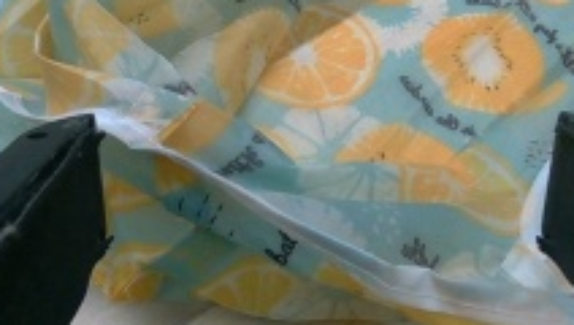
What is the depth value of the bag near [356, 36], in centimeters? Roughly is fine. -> 22
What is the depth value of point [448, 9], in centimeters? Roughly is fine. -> 23
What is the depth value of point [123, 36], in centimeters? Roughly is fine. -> 15
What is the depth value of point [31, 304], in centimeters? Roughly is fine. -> 7
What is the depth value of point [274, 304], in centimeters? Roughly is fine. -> 17
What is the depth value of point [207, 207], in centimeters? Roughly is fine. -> 14
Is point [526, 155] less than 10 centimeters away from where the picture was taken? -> no
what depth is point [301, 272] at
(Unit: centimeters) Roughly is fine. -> 15
